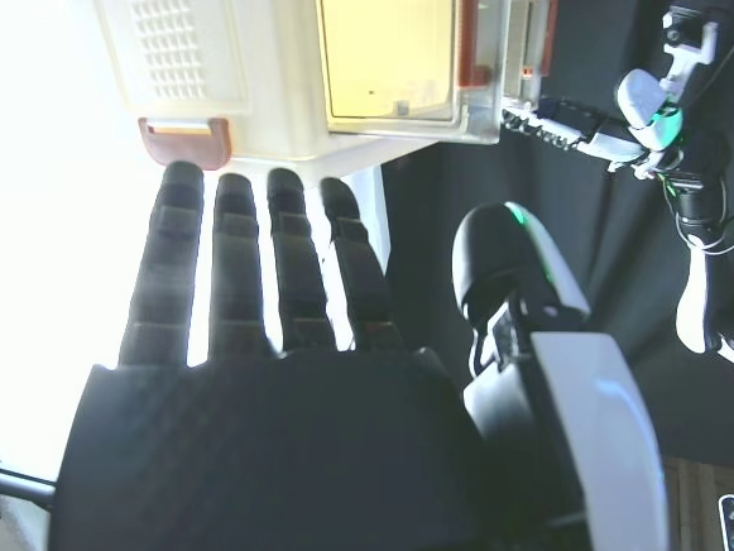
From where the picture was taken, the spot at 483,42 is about sixteen centimetres away.
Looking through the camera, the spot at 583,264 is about ninety-one centimetres away.
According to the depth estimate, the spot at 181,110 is twenty-three centimetres from the camera.
